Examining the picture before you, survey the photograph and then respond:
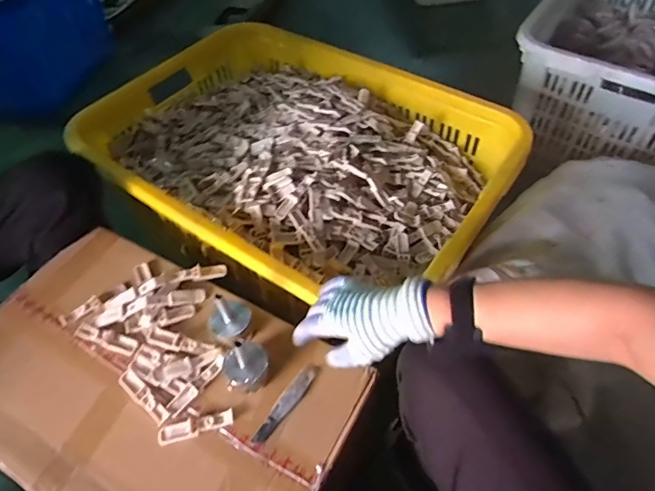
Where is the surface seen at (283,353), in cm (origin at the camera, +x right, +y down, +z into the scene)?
(-6.5, 15.9, 70.6)

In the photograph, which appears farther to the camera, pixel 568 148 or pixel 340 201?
pixel 568 148

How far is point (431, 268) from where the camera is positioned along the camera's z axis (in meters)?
0.86

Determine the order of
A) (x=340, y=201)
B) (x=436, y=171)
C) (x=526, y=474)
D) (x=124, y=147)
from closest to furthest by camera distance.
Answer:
(x=526, y=474)
(x=340, y=201)
(x=436, y=171)
(x=124, y=147)

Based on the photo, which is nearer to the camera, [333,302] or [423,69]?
[333,302]

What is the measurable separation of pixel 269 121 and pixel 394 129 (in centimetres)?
27.7

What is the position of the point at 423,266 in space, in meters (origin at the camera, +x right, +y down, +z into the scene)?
(0.172, 0.036, 0.846)

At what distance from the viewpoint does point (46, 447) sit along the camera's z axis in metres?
0.65

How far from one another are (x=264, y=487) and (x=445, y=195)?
61.9 cm

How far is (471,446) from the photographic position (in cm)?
52.2

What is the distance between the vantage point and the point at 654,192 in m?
0.88

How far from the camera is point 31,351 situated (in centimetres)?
73.0

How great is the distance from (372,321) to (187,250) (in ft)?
1.81

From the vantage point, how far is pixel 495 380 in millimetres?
547

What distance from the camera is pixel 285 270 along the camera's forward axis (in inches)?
28.17

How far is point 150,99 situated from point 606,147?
3.674 feet

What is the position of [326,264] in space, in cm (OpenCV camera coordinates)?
(-0.2, 3.1, 80.8)

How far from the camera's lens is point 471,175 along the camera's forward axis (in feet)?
3.34

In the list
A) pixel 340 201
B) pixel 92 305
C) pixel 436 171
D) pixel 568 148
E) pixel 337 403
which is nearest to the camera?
pixel 337 403

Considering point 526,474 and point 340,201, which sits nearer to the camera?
point 526,474

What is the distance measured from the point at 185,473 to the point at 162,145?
0.71m

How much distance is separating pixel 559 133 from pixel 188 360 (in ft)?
3.53

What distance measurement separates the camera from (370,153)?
96.3cm
